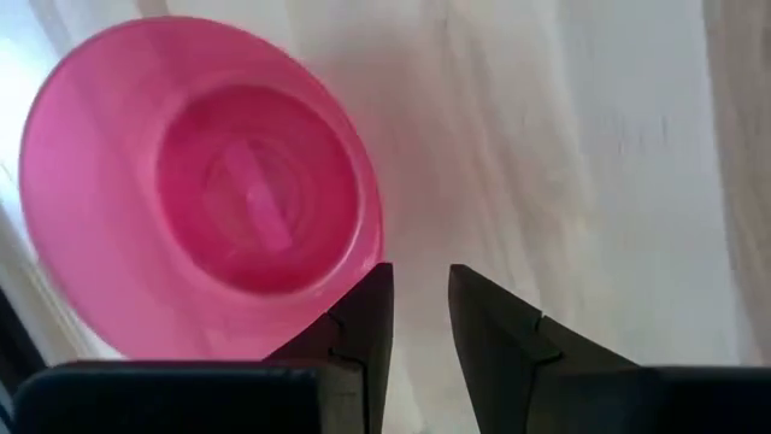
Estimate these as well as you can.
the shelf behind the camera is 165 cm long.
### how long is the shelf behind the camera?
the shelf behind the camera is 165 cm long.

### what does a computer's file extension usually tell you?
the type of file

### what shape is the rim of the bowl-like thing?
round, roughly oval

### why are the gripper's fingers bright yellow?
they aren't yellow, the gripper's fingers are black.

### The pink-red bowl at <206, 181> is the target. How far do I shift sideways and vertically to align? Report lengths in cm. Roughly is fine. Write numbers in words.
Left eight centimetres, up two centimetres

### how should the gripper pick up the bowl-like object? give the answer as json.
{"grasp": "pinch the rim with one finger inside and one outside", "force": "gentle", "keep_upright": true}

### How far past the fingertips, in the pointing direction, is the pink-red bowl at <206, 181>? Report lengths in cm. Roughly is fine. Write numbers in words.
Five centimetres

